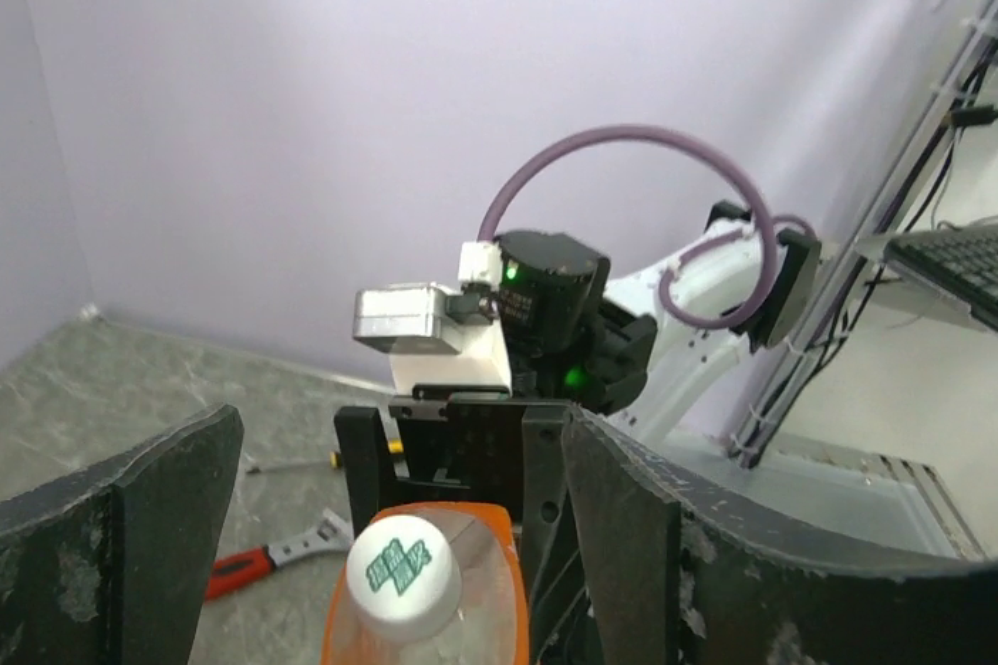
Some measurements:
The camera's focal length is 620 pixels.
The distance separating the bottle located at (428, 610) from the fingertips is 5.4 centimetres.
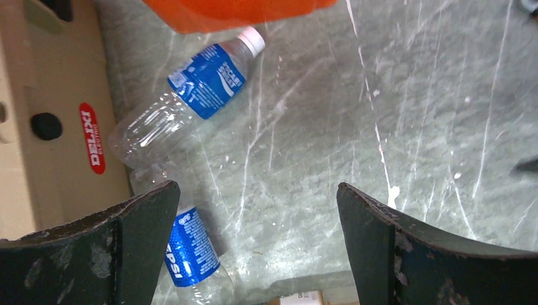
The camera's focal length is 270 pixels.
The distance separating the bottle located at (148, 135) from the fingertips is 20.7 centimetres.
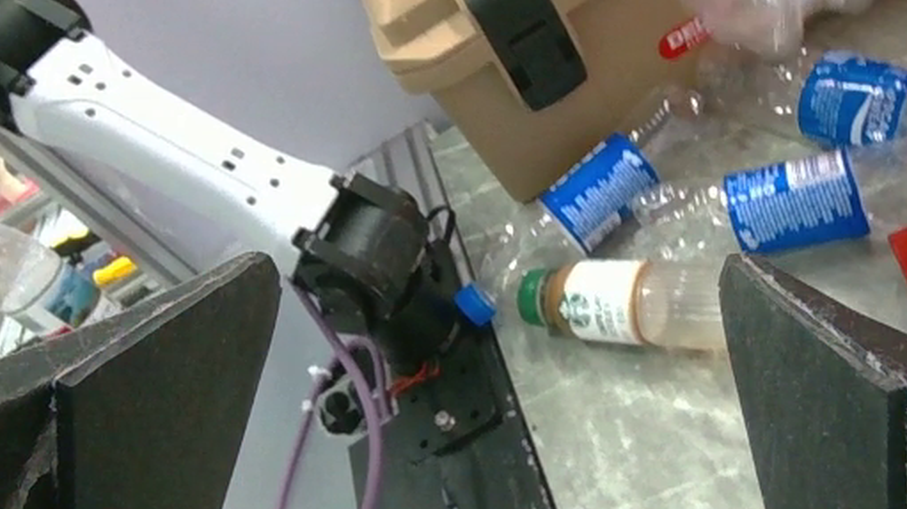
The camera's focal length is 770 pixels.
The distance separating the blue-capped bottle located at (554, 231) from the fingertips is 40.3 centimetres.
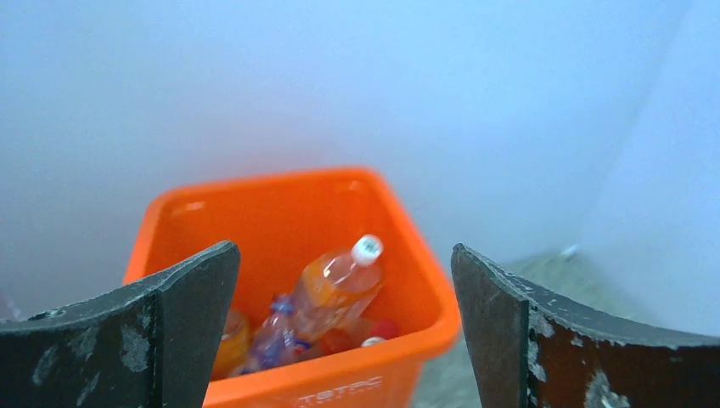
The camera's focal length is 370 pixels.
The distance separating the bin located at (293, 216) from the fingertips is 39.4 centimetres.
